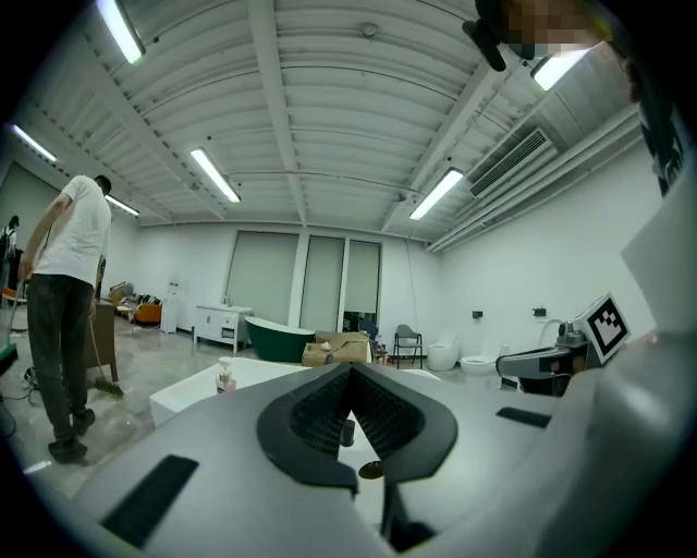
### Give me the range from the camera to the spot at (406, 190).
202.3 cm.

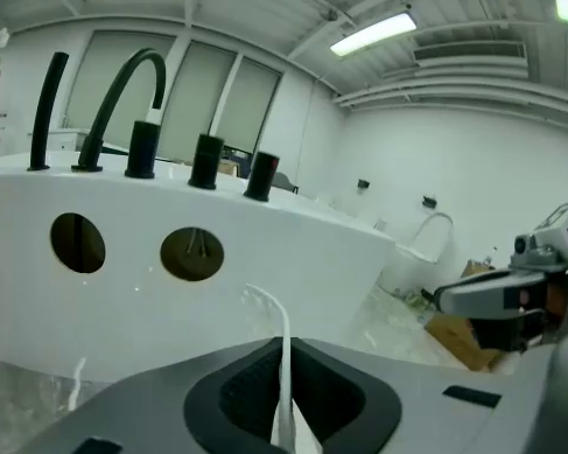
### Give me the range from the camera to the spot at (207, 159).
25.6 cm.

